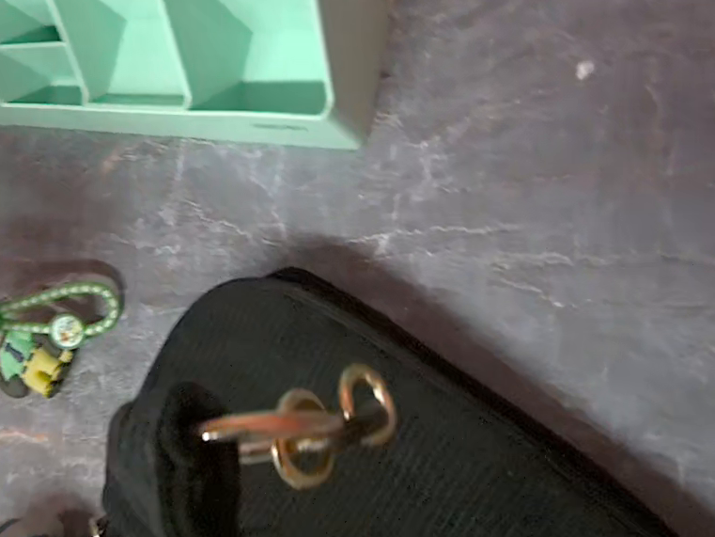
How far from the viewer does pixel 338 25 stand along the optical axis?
274mm

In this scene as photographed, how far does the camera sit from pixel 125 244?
1.213 ft

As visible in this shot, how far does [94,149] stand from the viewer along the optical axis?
0.393 m

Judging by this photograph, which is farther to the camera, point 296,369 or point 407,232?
point 407,232

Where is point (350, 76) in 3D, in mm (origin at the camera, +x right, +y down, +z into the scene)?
(-5, -82, 291)

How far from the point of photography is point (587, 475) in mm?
244

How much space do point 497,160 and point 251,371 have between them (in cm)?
13.7

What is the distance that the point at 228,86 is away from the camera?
33.8 centimetres

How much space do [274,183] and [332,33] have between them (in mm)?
90

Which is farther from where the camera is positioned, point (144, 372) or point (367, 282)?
point (144, 372)

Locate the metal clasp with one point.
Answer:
(305, 429)

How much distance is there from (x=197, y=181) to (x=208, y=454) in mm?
289

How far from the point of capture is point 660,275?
0.873 ft

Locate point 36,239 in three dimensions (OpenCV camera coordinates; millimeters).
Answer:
(-223, -18, 403)

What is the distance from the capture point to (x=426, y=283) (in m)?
0.297

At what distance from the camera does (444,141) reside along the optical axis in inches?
11.95

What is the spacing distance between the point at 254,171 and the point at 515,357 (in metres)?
0.156

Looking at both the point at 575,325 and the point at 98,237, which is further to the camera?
the point at 98,237
